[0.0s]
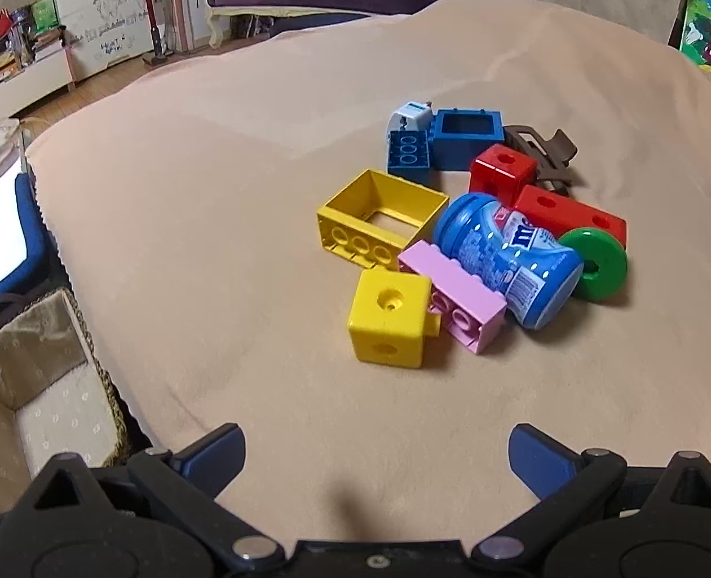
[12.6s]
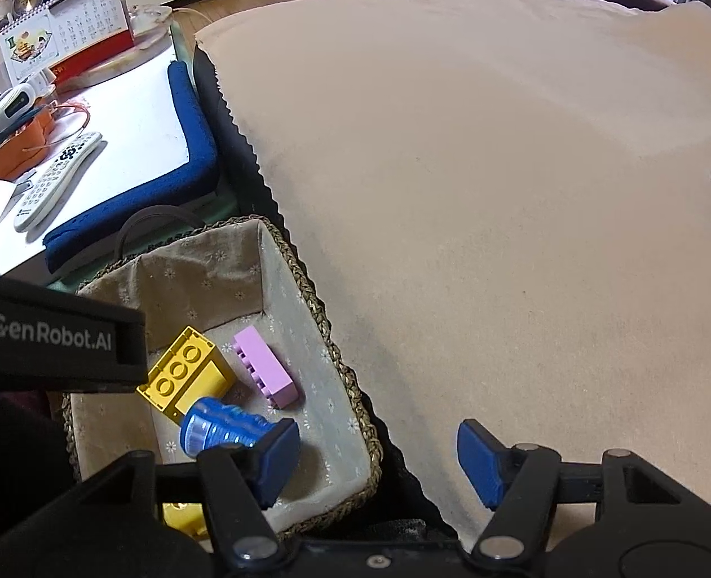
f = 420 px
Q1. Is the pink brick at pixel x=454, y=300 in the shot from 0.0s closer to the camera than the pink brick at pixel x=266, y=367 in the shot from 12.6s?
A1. Yep.

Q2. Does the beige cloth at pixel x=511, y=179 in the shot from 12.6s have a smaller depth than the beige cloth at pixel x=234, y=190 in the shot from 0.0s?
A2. Yep.

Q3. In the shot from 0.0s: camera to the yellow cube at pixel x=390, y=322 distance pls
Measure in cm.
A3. 19.9 centimeters.

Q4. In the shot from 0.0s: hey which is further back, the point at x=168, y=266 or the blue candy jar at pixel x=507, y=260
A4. The point at x=168, y=266.

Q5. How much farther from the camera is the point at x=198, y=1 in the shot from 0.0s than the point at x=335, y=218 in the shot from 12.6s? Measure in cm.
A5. 171.1 centimeters.

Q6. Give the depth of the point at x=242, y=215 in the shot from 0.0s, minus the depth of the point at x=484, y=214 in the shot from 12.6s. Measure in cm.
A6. 8.8 centimeters.

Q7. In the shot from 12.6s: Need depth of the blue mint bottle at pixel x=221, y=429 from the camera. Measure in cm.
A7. 21.9 centimeters.

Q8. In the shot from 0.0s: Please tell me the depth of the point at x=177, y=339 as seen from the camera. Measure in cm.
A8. 25.8 centimeters.

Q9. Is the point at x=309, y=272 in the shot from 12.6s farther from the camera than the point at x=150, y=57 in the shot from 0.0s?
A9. Nope.

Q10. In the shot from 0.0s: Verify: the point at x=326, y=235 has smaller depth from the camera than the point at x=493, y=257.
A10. Nope.

